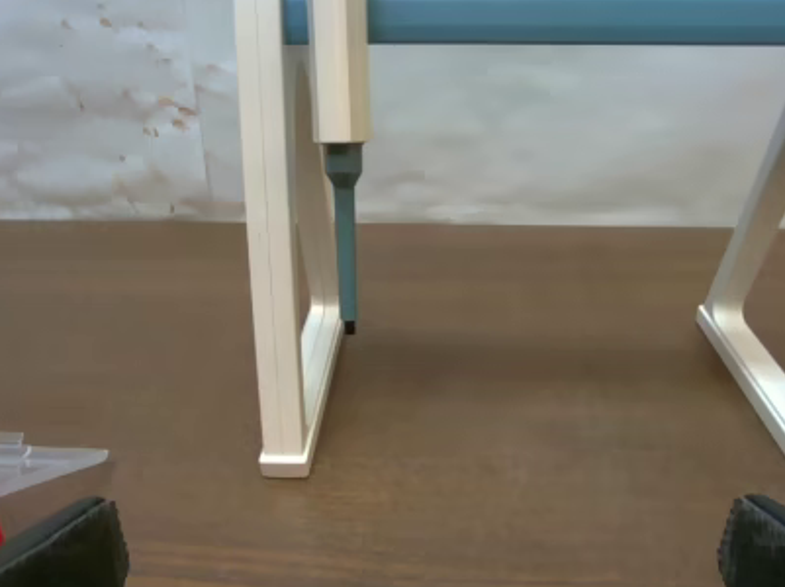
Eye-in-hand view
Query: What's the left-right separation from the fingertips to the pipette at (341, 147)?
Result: 3.8 centimeters to the left.
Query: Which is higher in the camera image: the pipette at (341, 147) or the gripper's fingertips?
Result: The pipette at (341, 147).
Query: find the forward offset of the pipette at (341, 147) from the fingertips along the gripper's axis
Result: Roughly 19.5 centimeters.
